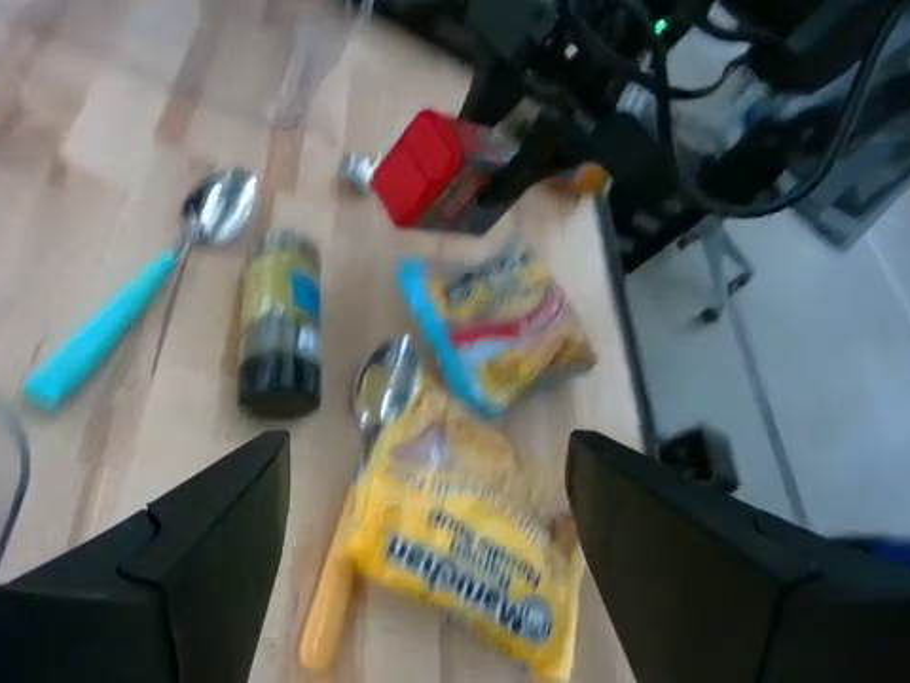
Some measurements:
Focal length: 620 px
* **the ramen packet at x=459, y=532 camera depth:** 317 mm
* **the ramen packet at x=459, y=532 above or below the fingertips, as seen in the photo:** below
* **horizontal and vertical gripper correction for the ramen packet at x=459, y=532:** 31 mm right, then 143 mm down
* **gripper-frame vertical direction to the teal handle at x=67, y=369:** down
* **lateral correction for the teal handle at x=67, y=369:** left
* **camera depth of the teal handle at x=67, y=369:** 289 mm
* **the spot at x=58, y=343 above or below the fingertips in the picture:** above
